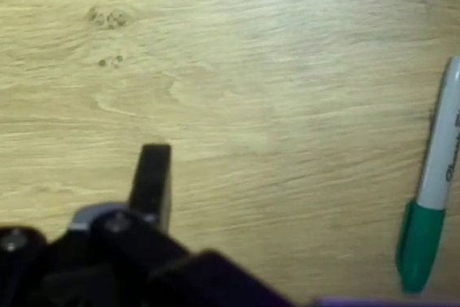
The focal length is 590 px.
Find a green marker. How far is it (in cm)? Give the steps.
Pixel: (439, 173)
Edges: (407, 294), (458, 57)
Size in pixels = sqrt((458 - 407)**2 + (294 - 57)**2) = 242 px
Physical size ~ 14.1 cm
Depth = focal length * physical size / size in pixels = 590 * 14.1 / 242 = 34.4 cm
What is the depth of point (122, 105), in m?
0.367
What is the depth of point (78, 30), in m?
0.366
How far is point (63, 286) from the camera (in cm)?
11.1
